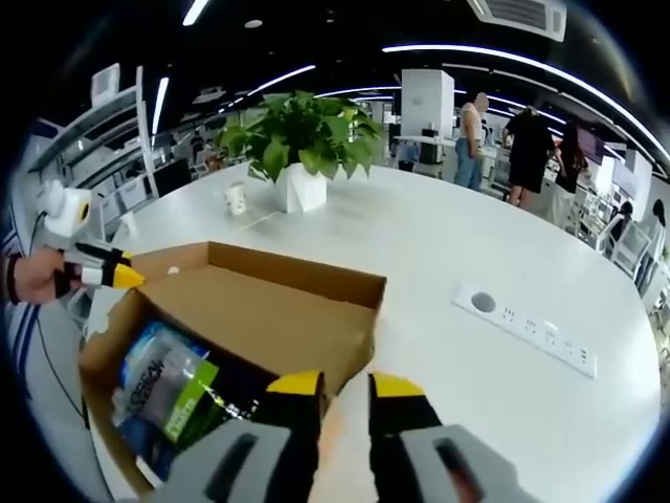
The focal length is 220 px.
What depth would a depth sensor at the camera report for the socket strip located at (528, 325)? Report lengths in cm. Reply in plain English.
Its depth is about 22.9 cm.
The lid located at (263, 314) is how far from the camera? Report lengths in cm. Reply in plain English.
About 20.2 cm.
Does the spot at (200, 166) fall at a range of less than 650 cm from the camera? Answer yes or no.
yes
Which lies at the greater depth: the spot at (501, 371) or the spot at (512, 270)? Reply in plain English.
The spot at (512, 270) is deeper.
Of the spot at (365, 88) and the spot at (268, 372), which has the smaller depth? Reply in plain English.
The spot at (268, 372), by the look of it.
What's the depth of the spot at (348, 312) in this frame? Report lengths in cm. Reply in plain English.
Depth: 23.8 cm.
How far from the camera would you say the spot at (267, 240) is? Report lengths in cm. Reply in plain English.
42.8 cm, roughly.
